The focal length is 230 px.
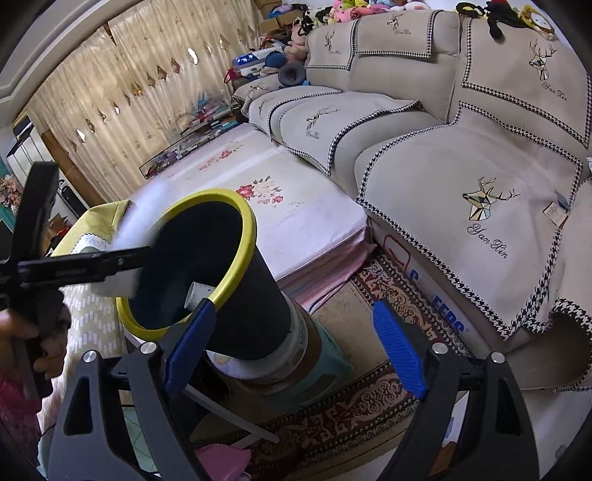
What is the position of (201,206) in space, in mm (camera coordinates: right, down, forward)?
(-144, -55, 332)

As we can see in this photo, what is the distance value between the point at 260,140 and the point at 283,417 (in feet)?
5.703

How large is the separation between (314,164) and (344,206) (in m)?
0.299

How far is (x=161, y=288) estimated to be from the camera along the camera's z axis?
335 millimetres

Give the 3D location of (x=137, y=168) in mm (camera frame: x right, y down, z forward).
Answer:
(-1941, -916, 2222)

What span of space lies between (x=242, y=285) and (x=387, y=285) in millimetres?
732

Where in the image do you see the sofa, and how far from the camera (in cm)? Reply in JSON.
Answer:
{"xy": [462, 166], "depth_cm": 46.1}

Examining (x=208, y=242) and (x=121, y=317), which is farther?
(x=208, y=242)

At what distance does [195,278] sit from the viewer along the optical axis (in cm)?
39.3

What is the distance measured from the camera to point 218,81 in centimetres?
205.9

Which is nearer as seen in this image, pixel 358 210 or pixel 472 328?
pixel 472 328

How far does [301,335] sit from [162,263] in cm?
29.7

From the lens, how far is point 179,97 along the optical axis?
2.007 meters

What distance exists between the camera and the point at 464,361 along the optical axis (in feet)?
0.203

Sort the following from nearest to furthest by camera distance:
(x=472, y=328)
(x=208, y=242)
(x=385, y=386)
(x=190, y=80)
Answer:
(x=208, y=242), (x=472, y=328), (x=385, y=386), (x=190, y=80)

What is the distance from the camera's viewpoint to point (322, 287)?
0.869 meters

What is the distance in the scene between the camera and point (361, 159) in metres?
0.678

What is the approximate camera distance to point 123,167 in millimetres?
2110
